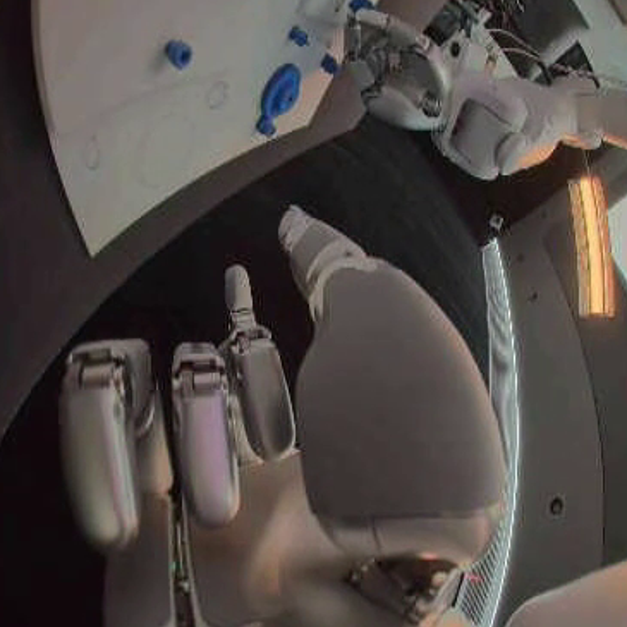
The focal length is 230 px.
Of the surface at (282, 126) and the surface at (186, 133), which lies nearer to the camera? The surface at (186, 133).
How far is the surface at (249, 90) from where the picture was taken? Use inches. About 7.7 inches.
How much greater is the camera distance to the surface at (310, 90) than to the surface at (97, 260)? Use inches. About 5.1 inches.
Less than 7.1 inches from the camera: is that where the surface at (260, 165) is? No.
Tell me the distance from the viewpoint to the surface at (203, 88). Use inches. About 5.7 inches.
